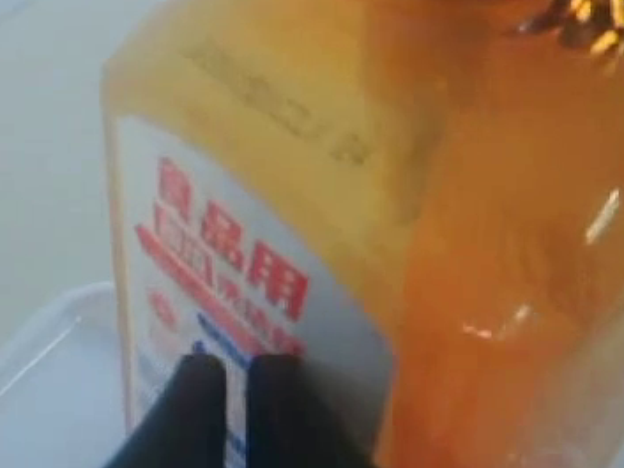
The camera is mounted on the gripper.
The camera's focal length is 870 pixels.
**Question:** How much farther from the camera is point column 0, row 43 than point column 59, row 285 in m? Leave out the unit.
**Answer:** 0.131

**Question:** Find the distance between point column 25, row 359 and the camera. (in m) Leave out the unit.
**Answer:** 0.319

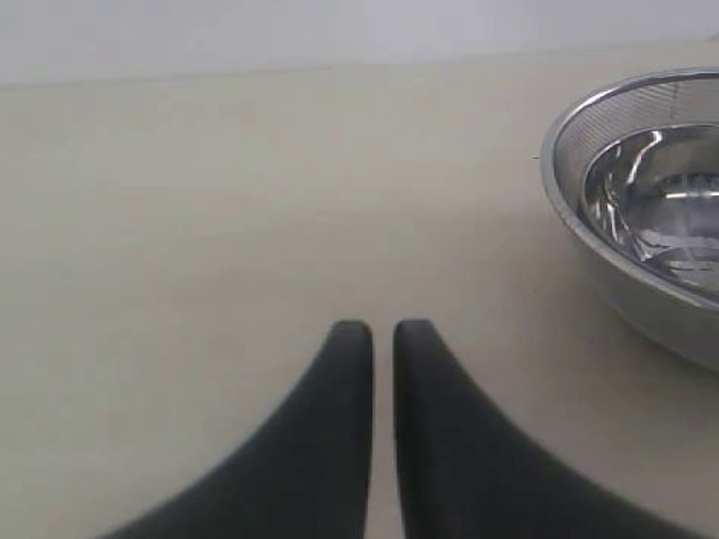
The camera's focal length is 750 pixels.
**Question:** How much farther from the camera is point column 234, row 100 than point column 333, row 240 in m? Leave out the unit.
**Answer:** 0.175

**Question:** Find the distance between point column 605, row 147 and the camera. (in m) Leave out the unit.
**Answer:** 0.395

